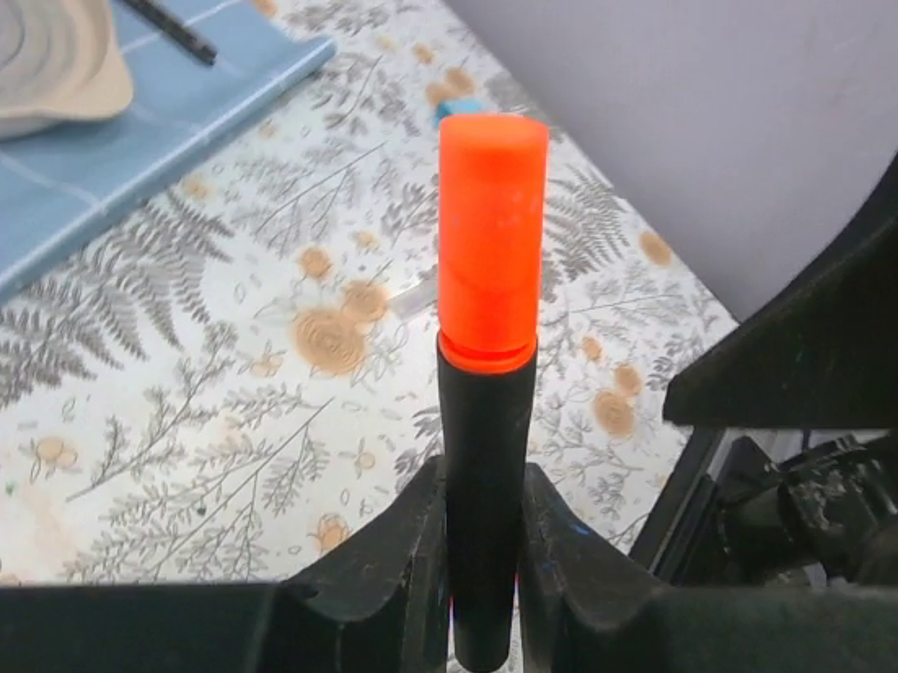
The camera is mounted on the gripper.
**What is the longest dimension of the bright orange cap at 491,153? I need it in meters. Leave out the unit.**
0.036

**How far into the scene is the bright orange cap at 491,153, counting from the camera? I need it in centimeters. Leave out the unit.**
8.1

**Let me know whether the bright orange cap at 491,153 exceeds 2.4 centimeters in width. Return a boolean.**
False

